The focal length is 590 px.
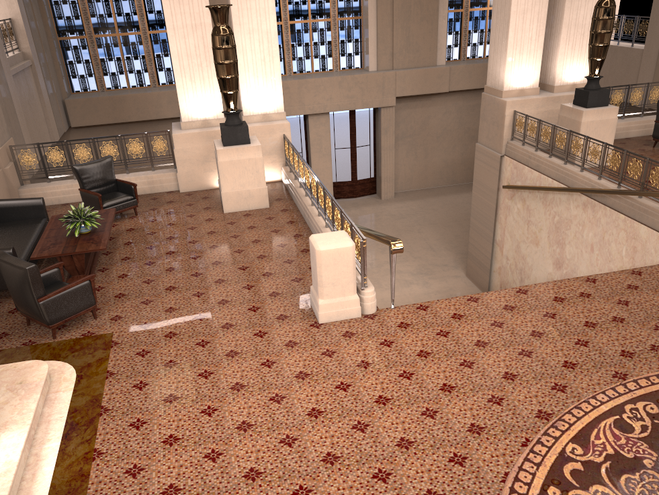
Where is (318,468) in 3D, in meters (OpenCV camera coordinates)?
(-0.08, 1.57, 4.07)

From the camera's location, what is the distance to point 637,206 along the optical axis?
8.02 meters

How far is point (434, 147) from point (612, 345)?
559 inches

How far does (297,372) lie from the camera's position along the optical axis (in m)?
5.16

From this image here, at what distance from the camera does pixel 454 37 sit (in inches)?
715

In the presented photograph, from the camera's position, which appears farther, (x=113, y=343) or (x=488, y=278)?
(x=488, y=278)

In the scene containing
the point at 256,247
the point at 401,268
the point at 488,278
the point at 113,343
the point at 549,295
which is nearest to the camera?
the point at 113,343

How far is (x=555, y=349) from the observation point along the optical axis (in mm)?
5307

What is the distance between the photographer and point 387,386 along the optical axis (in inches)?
194

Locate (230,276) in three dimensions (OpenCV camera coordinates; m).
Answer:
(-1.18, 0.35, 7.06)

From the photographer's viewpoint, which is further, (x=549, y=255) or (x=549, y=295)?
(x=549, y=255)

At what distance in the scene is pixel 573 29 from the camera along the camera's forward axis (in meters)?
11.1

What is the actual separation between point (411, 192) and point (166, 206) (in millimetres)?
10834

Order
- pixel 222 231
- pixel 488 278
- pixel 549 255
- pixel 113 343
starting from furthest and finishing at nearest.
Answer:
pixel 488 278 > pixel 549 255 > pixel 222 231 > pixel 113 343

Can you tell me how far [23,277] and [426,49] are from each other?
47.1 ft

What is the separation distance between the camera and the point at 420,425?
4441 mm

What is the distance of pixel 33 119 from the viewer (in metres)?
13.0

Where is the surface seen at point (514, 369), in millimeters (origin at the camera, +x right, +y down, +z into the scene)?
(1609, 1055, 5052)

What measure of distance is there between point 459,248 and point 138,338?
10.4 meters

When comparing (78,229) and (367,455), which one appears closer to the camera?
(367,455)

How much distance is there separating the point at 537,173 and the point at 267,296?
233 inches

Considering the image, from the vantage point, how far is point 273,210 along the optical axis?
29.9ft

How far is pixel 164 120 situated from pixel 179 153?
735 cm
